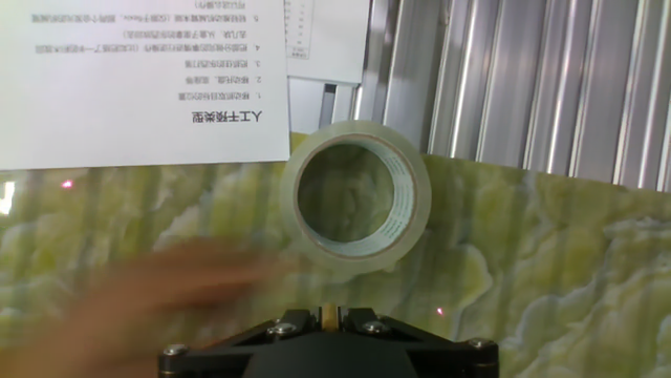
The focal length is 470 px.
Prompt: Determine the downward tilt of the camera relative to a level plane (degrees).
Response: roughly 85 deg

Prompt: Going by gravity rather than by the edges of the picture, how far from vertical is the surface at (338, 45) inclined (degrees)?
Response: roughly 89 deg

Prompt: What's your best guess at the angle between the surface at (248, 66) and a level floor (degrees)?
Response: roughly 1 deg

